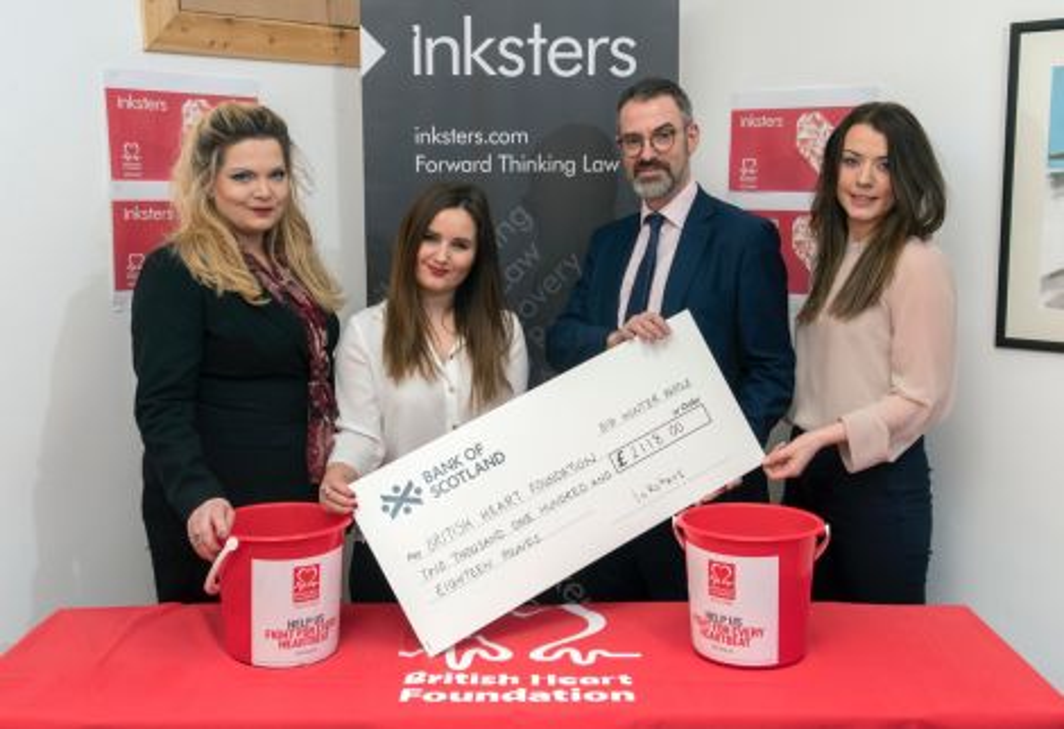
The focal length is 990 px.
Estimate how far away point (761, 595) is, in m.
1.424
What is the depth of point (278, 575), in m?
1.435
